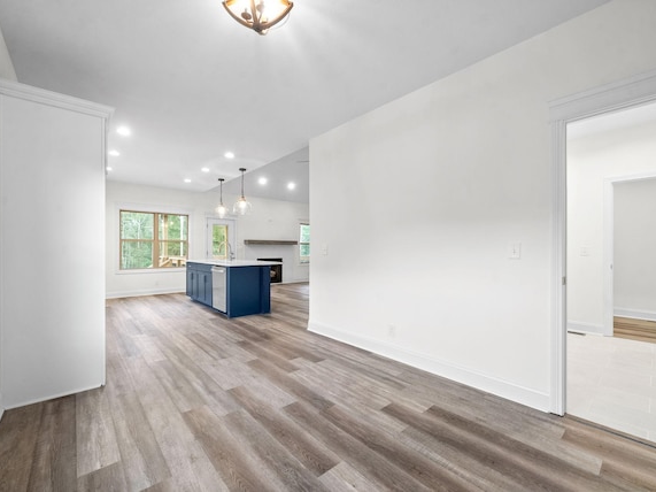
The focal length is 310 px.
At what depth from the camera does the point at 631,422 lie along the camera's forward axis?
1.93m

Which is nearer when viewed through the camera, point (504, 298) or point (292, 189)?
point (504, 298)

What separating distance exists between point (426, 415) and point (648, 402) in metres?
1.66

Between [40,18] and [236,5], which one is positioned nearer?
[236,5]

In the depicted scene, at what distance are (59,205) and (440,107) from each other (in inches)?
126

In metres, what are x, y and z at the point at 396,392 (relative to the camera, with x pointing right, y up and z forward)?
(0.55, -1.15, 2.40)

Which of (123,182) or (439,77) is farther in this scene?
(123,182)

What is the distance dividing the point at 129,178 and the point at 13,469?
6.41 meters

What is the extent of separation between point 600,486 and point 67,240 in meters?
3.65

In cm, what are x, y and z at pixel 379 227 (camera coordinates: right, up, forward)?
(56, 20, 328)

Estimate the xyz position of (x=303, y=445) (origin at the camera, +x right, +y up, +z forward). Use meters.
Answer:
(-0.14, -1.16, 1.79)

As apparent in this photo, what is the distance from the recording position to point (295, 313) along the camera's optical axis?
5358 millimetres

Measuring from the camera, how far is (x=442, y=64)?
251cm

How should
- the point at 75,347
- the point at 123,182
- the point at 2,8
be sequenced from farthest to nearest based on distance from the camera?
the point at 123,182
the point at 75,347
the point at 2,8

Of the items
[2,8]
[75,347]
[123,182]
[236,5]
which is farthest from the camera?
[123,182]

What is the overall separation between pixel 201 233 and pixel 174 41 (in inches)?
259

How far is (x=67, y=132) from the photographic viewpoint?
243 cm

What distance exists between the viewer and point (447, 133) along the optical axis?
2676 millimetres

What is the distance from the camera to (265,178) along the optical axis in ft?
23.2

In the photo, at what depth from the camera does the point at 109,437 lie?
1911 mm

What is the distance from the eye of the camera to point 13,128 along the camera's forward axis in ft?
7.39

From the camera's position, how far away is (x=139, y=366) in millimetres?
3026

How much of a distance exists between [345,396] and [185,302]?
511 centimetres
